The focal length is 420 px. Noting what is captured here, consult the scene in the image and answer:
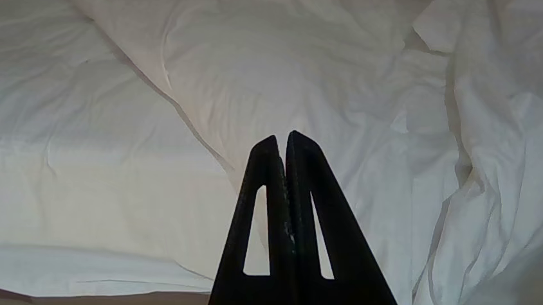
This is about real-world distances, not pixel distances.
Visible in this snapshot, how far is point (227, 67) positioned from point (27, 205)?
1.115 feet

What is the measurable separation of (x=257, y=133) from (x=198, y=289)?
0.974 ft

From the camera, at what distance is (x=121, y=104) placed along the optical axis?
1.671 ft

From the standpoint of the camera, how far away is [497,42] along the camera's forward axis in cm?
52.4

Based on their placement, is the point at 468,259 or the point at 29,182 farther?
the point at 29,182

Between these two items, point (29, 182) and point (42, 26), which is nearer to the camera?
point (29, 182)

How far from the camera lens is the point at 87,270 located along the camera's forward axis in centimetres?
59.7

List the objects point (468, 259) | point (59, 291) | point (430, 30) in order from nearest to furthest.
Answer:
point (468, 259) < point (430, 30) < point (59, 291)

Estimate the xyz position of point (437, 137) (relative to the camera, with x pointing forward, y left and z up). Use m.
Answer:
(0.432, -0.164, 0.015)

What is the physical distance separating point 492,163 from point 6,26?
2.352ft

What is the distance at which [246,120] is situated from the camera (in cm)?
41.2

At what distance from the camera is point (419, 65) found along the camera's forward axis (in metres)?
0.530

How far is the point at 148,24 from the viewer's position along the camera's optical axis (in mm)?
497

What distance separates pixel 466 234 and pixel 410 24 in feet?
1.107

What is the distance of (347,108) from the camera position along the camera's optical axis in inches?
16.89

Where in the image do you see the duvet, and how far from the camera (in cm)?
(284, 47), 46.0 cm

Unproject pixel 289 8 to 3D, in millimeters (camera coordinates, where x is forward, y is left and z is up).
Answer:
(558, -22, 189)

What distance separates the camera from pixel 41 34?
25.12 inches
